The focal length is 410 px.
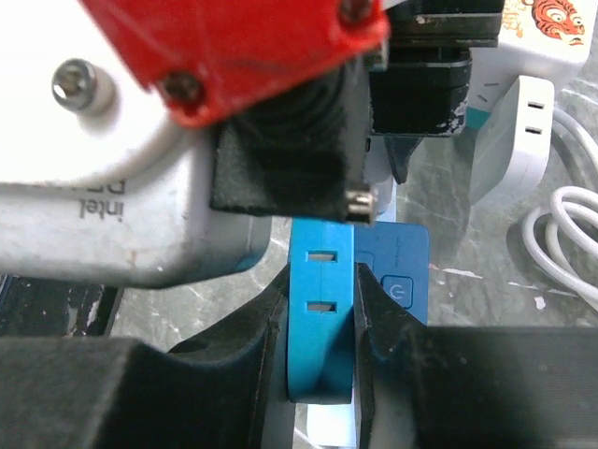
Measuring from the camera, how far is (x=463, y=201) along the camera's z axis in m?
0.25

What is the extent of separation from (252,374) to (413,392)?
3.6cm

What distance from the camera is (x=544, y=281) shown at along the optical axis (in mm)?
234

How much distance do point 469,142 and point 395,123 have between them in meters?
0.20

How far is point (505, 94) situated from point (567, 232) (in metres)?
0.09

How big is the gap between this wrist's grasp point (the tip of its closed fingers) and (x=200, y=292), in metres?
0.14

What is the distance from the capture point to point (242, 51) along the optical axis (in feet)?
0.12

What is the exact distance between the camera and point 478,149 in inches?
8.97

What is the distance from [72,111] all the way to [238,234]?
0.075ft

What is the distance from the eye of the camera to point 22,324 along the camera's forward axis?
10.64 inches

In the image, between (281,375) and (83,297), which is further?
(83,297)

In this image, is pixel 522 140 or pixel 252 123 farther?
pixel 522 140

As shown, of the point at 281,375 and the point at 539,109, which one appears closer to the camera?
the point at 281,375

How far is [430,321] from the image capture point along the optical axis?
0.781 feet

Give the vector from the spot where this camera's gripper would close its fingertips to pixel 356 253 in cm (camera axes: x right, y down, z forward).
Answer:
(1.3, -0.6, 2.0)

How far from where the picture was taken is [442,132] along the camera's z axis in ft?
0.29

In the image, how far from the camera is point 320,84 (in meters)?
0.04

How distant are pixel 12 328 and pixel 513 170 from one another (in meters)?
0.30

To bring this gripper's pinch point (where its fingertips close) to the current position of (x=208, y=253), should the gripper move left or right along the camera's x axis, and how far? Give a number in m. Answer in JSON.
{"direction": "left", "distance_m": 0.022}

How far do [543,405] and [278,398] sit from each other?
78mm

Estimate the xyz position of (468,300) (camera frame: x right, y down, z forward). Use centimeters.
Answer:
(10.4, 4.7, 23.8)

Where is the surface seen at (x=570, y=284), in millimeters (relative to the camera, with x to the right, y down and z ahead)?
(156, 35, 217)

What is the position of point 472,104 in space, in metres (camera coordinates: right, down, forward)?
(0.101, -0.070, 0.225)

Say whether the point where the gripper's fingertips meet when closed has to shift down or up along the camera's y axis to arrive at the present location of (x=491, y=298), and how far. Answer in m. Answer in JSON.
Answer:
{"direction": "down", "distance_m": 0.028}

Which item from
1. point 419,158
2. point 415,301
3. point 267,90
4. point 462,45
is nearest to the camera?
point 267,90

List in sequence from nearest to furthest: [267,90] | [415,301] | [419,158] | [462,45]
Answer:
[267,90] → [462,45] → [415,301] → [419,158]

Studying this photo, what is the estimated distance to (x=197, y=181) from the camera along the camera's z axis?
4.7cm
